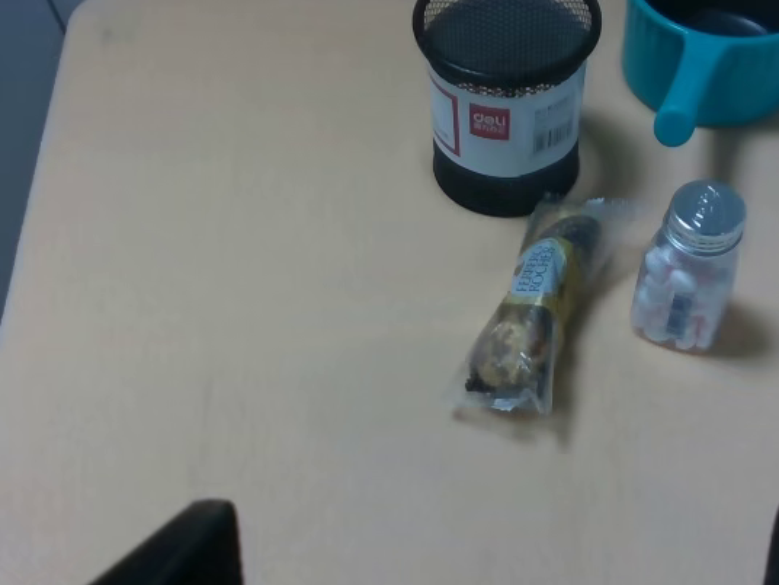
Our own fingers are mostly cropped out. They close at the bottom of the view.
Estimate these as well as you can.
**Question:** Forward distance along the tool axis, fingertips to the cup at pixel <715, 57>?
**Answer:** 35.0 cm along the approach axis.

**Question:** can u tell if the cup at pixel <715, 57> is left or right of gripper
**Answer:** Right, that's it.

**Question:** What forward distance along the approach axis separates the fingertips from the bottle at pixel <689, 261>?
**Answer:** Something like 25.5 cm.

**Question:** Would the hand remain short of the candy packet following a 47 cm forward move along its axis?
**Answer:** no

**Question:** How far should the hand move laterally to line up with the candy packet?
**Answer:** From here, 4.5 cm to the right.

